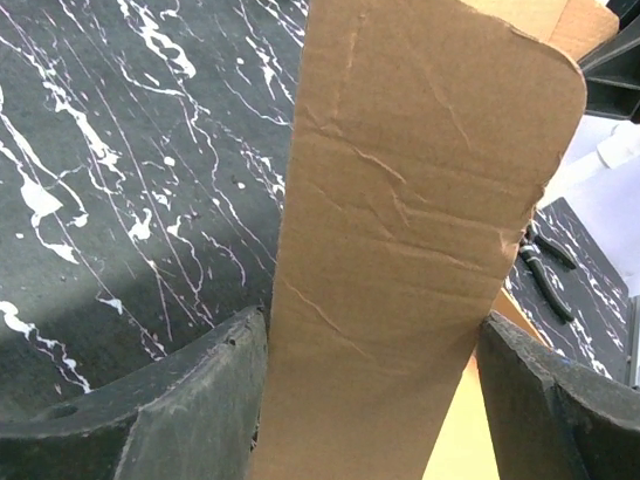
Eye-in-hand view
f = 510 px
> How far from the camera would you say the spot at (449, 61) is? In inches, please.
4.0
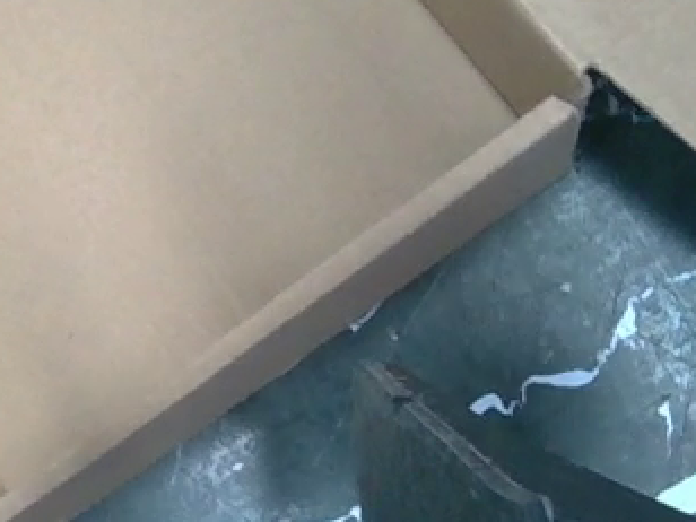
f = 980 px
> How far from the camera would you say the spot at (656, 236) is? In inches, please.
9.3
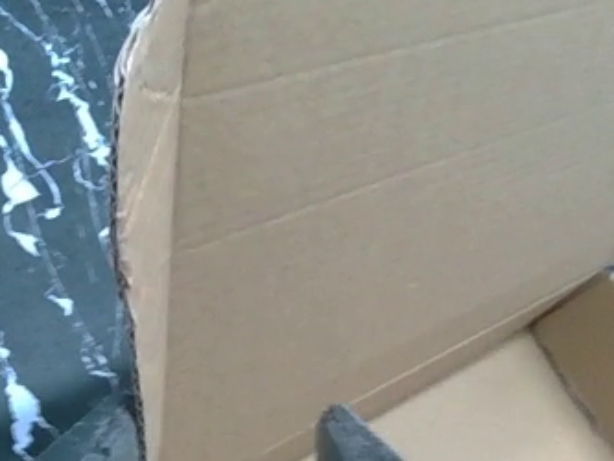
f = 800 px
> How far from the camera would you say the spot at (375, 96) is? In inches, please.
7.9
